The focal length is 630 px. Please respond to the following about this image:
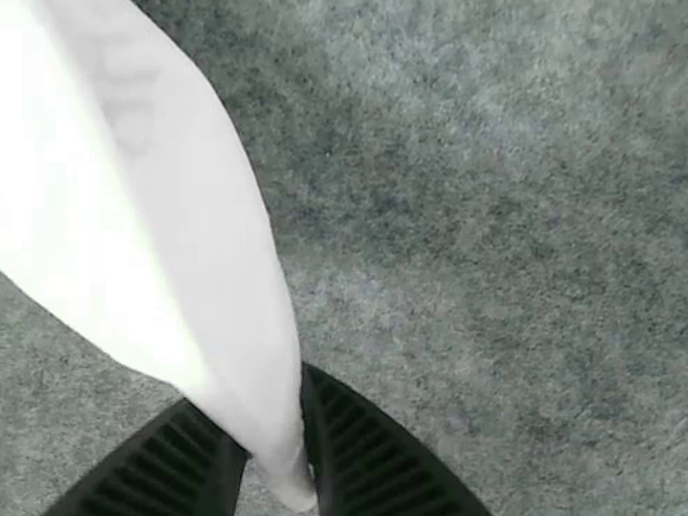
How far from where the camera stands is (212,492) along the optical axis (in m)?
0.096

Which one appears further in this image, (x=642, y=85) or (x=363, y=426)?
(x=642, y=85)

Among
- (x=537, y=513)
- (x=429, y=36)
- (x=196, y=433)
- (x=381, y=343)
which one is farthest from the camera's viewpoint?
(x=537, y=513)

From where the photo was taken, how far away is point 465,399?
0.201m

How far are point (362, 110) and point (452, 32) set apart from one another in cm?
3.1

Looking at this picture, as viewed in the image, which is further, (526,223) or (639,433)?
(639,433)

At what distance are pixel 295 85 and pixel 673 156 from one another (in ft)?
0.357

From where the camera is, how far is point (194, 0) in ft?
0.529

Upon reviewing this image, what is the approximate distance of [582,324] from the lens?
196 mm

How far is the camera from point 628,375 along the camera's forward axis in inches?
7.93

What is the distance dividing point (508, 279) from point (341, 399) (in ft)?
0.293

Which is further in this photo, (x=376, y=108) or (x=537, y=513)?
(x=537, y=513)

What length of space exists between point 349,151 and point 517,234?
0.182 feet

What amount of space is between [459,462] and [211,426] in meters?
0.120

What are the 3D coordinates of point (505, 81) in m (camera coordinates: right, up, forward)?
(0.044, 0.048, 0.174)

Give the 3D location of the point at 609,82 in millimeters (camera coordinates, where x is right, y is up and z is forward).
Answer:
(72, 48, 176)

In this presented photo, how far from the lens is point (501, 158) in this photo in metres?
0.179

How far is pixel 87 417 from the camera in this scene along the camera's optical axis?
0.634 ft

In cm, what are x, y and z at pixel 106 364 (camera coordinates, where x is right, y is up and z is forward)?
(-7.2, -3.2, 18.8)

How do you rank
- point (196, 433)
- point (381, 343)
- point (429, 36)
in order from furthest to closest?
1. point (381, 343)
2. point (429, 36)
3. point (196, 433)

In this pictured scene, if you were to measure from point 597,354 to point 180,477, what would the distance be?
5.77 inches

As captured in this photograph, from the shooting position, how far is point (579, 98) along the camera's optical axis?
176 mm

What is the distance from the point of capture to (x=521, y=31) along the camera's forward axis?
17.0cm
